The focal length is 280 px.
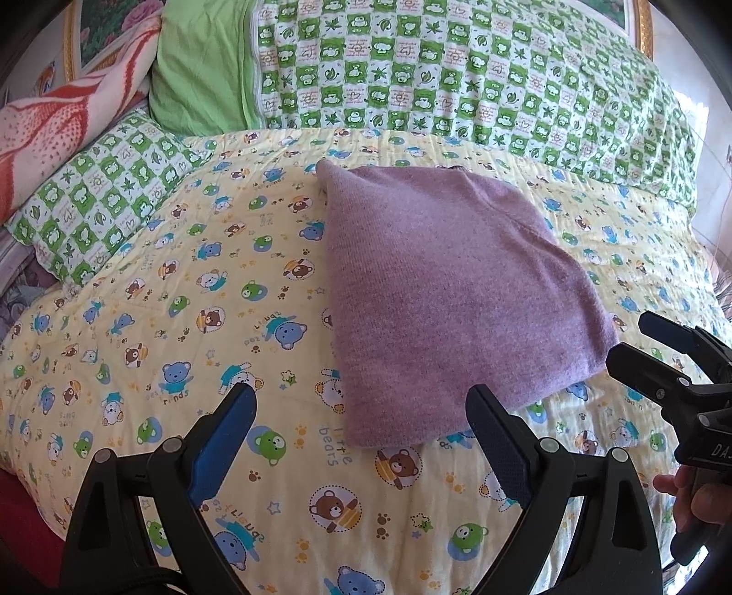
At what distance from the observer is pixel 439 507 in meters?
0.157

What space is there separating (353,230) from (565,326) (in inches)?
8.10

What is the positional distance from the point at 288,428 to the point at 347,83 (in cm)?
57.1

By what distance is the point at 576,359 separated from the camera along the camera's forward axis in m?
0.186

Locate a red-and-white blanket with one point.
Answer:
(60, 119)

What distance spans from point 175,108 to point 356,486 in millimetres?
770

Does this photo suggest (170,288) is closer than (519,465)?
No

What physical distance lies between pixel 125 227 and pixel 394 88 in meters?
0.562

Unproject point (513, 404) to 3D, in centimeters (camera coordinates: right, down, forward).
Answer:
(11.6, 7.4, 18.2)

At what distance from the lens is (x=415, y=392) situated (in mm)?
187

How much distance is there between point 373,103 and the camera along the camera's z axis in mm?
459

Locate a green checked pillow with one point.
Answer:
[101, 202]

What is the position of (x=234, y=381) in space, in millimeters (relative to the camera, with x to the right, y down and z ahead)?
(-111, 66, 225)

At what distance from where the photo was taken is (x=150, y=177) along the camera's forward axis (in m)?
0.375

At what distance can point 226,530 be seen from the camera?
0.138m

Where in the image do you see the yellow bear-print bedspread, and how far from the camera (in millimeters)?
[183,321], 267 millimeters

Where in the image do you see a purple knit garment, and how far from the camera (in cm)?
[449, 293], 21.1 cm

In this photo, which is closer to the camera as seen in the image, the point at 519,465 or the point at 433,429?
the point at 519,465

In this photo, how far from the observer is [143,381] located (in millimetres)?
215

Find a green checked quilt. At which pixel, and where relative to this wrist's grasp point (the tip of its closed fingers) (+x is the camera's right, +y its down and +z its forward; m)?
(458,78), offset (0.179, -0.453, 0.237)

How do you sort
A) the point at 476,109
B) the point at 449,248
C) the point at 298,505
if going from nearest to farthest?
1. the point at 298,505
2. the point at 449,248
3. the point at 476,109

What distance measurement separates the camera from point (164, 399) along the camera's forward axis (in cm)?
20.6
